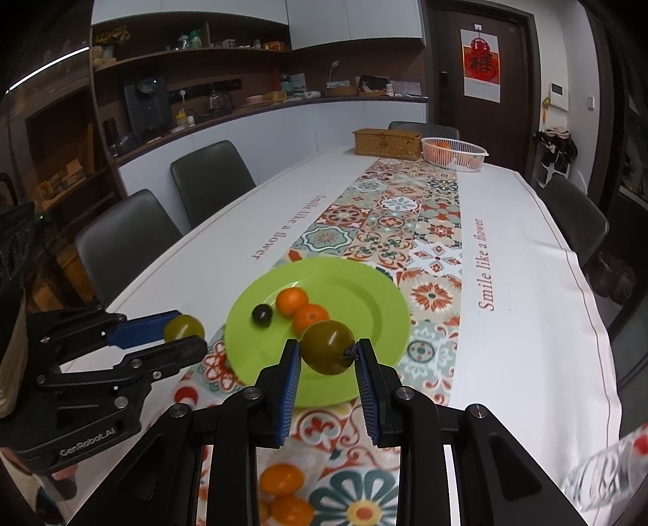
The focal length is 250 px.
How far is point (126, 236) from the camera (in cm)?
64.3
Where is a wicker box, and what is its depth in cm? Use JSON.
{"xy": [376, 143], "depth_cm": 84.0}
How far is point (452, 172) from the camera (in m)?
0.710
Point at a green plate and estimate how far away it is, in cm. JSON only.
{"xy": [359, 296], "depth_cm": 32.0}
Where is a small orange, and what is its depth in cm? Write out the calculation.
Location: (291, 298)
Endpoints: (278, 310), (302, 289)
Size in the image = sqrt((302 - 278)**2 + (310 - 289)**2) = 32 px
Real size ~ 3.8 cm
Depth = focal length * real size / size in the image = 250 * 3.8 / 32 = 29.7 cm
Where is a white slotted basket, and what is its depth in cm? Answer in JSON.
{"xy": [450, 154], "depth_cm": 70.6}
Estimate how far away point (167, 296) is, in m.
0.370
